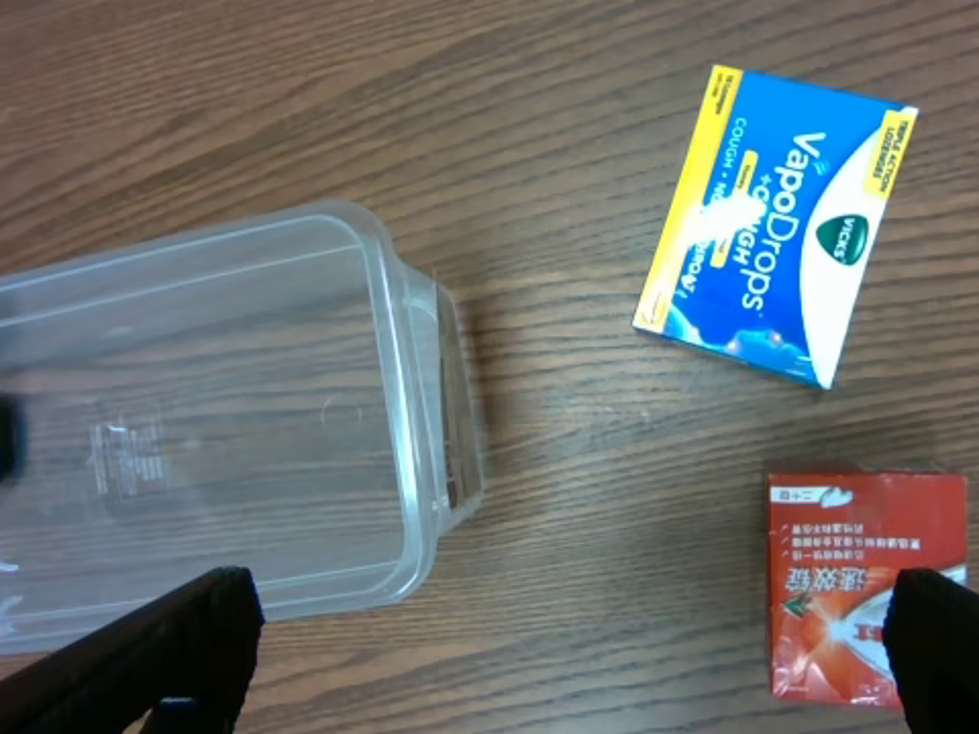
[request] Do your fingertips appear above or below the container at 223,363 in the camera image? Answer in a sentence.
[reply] In the camera image, the fingertips are below the container at 223,363.
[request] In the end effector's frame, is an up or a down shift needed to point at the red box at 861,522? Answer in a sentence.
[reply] To aim directly at the red box at 861,522, the end effector must shift, in its own frame, down.
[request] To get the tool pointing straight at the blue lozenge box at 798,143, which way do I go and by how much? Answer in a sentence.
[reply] That's 9.1 centimeters to the right and 4.2 centimeters up.
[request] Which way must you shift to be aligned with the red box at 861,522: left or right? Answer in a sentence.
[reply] The answer is right.
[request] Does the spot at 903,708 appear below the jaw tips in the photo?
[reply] Yes.
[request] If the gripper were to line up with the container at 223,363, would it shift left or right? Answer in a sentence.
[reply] Pretty sure it's left.
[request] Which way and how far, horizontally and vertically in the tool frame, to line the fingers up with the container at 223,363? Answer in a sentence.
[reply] To line the gripper up with the container at 223,363 in its own frame, it should move 17.4 centimeters to the left and 6.8 centimeters down.
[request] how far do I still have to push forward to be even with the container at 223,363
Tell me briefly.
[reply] 23.2 centimeters.
